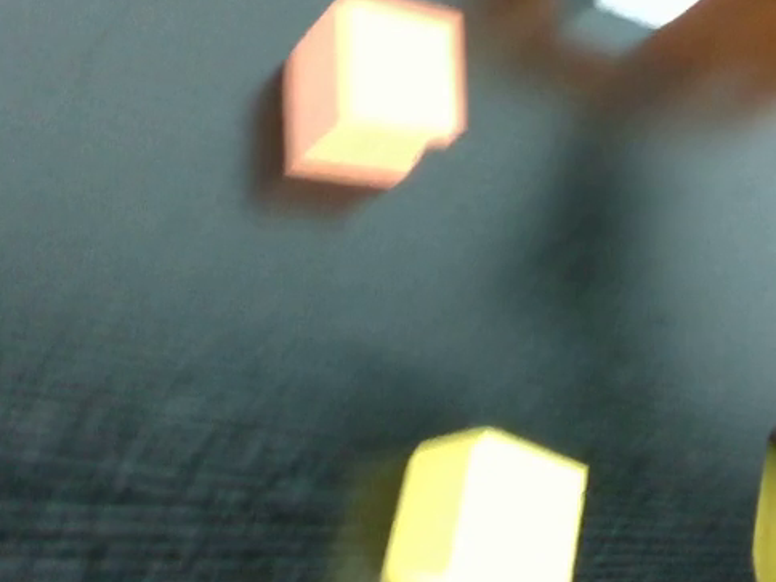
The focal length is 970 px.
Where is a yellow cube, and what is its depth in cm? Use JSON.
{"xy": [485, 536], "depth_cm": 25.4}
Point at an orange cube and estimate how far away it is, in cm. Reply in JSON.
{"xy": [374, 79], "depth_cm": 27.1}
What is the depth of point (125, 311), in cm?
25.4
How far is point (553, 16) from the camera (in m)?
0.37
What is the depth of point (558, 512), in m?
0.27
